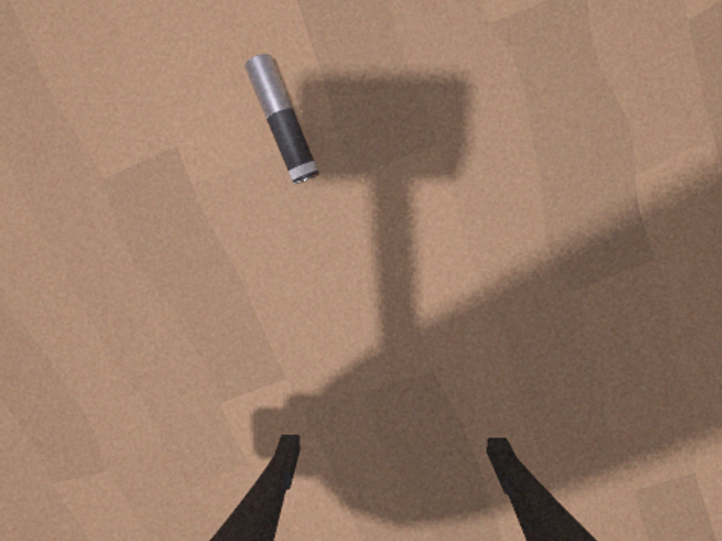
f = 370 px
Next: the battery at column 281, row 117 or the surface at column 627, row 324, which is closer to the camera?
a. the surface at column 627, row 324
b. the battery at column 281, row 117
b.
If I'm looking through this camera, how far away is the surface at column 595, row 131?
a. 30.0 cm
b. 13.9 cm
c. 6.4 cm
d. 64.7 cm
b.
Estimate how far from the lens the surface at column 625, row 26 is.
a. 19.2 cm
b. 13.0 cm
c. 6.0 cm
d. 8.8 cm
b.
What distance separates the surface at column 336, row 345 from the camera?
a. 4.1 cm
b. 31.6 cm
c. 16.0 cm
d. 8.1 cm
c.
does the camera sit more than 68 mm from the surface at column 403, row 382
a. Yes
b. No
a.
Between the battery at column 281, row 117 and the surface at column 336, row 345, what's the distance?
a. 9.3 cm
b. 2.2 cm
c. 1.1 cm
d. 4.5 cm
a.
